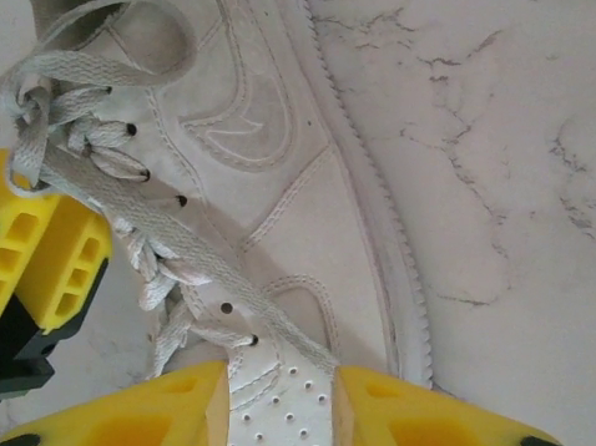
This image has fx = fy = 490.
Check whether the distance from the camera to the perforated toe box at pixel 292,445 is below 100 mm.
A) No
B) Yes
A

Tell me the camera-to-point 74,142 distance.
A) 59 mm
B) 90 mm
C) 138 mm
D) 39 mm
C

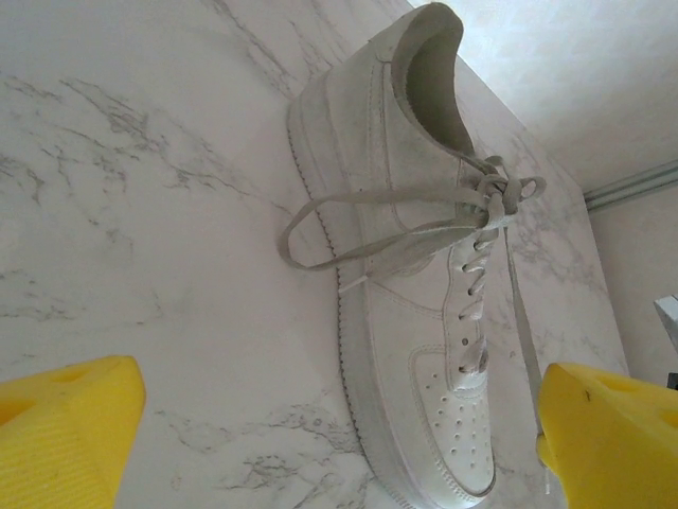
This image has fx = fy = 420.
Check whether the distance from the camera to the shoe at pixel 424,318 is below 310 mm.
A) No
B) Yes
B

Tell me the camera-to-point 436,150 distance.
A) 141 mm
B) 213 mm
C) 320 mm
B

